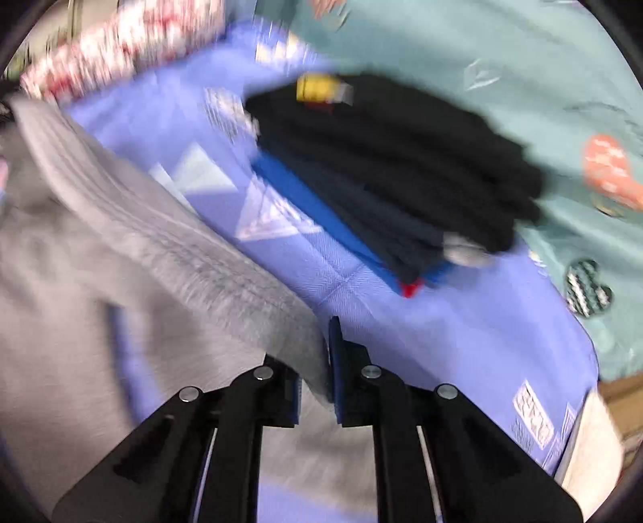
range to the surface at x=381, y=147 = 15.6 centimeters
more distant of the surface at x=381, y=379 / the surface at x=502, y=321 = the surface at x=502, y=321
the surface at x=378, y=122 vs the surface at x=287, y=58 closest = the surface at x=378, y=122
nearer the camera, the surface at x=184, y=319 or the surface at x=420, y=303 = the surface at x=184, y=319
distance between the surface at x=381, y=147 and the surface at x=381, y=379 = 14.6 centimeters
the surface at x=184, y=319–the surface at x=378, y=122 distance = 21.3 centimeters
